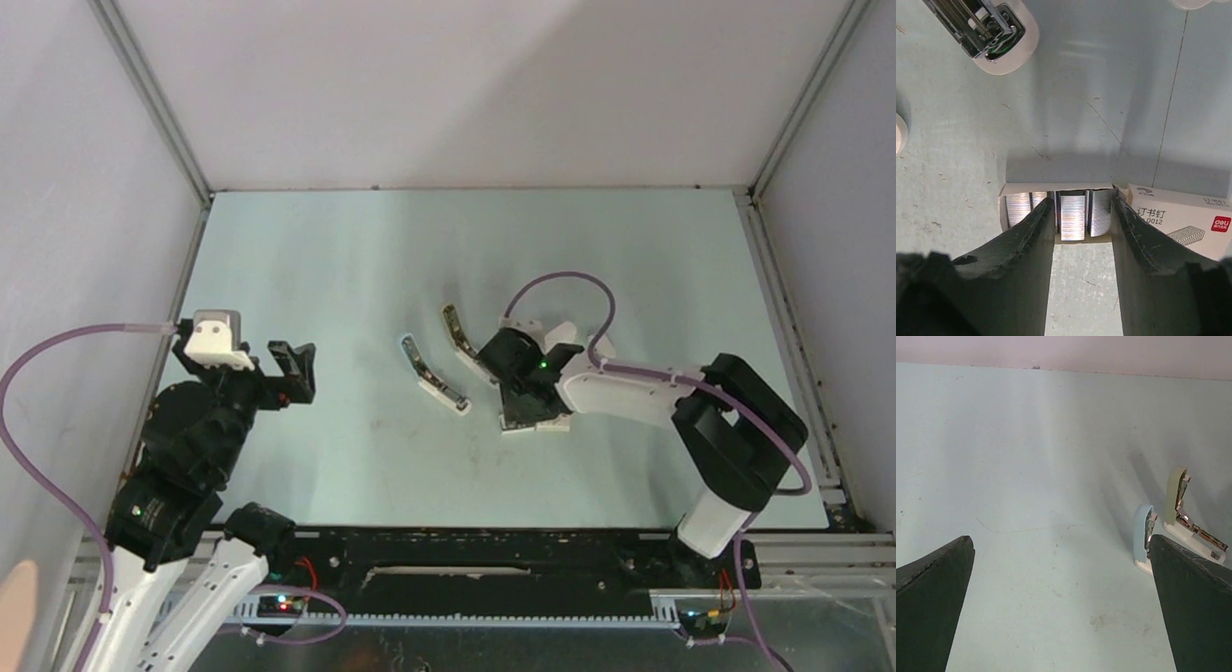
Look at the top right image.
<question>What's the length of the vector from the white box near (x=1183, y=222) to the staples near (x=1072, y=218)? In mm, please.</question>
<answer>around 55 millimetres</answer>
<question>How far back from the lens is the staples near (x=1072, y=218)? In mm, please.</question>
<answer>around 150 millimetres</answer>
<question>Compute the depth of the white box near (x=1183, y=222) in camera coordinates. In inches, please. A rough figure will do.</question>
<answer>around 6 inches</answer>
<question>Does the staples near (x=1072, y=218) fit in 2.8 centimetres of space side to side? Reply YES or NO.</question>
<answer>YES</answer>
